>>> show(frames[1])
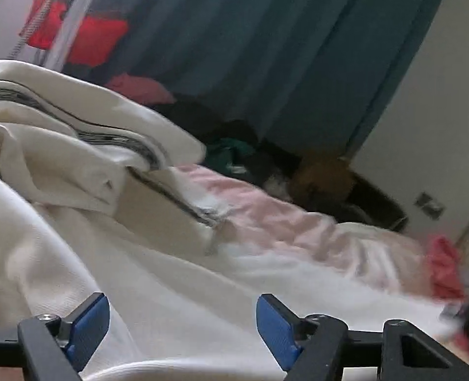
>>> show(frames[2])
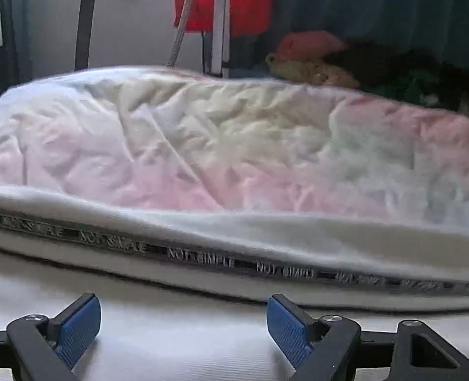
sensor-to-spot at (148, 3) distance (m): 1.53
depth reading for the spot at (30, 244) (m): 0.15
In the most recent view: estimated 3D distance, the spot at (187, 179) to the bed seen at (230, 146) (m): 0.09
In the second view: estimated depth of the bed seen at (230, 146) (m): 0.42
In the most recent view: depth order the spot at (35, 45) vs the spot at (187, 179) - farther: spot at (35, 45)
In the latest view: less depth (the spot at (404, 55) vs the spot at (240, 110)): spot at (240, 110)
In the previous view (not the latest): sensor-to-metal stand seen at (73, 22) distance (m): 0.95
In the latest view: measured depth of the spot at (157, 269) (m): 0.15
